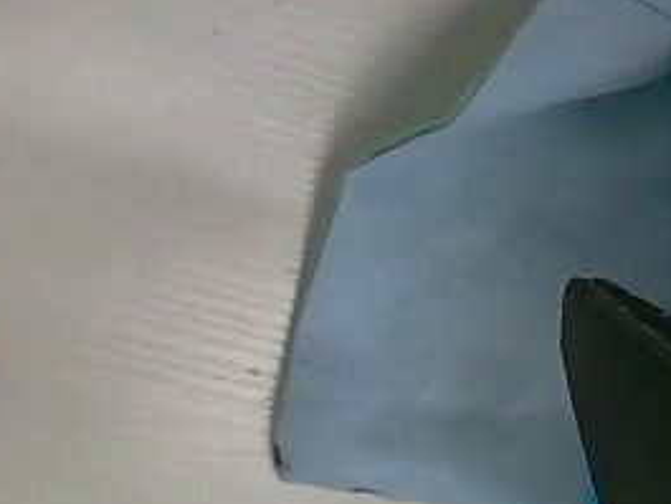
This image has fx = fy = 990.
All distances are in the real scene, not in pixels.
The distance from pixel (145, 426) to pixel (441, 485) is 3 in.
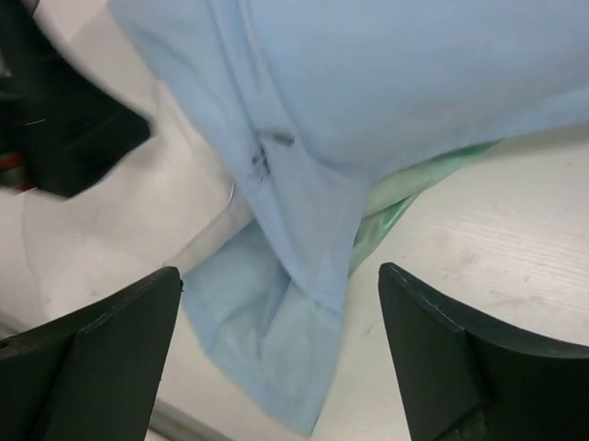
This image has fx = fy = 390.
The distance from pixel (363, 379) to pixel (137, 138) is 12 in.
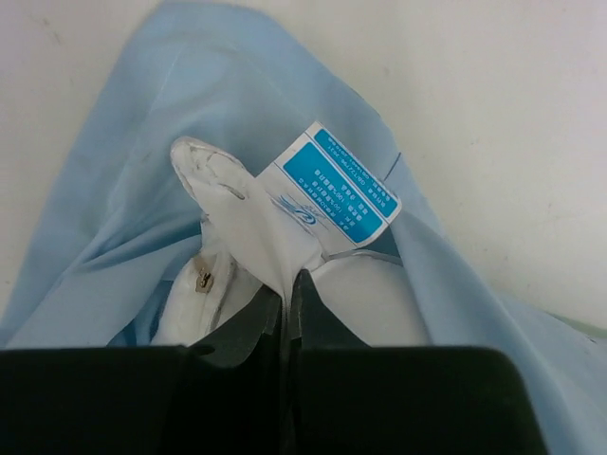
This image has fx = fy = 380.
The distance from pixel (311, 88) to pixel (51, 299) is 7 in.
